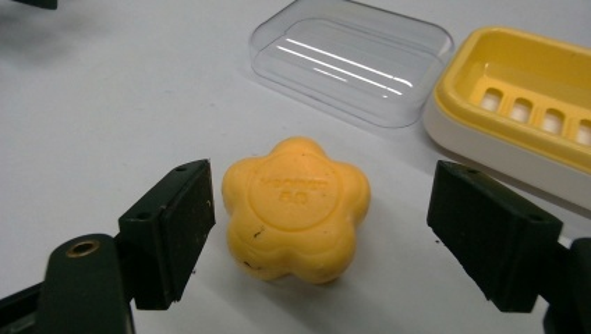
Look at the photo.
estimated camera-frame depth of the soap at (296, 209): 11.6 cm.
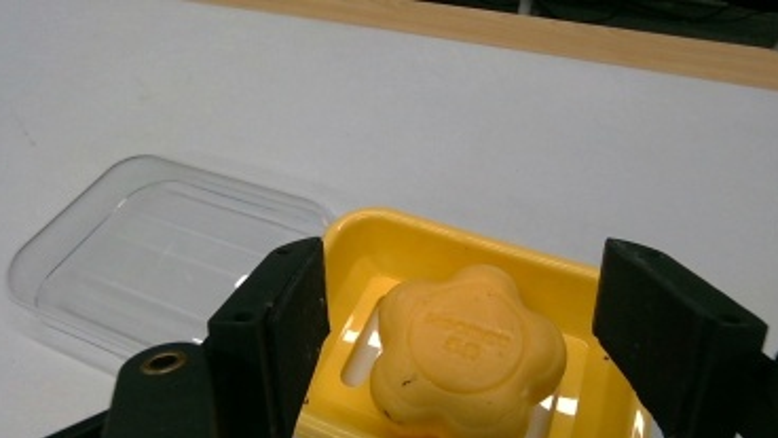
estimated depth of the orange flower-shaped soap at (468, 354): 14.1 cm.
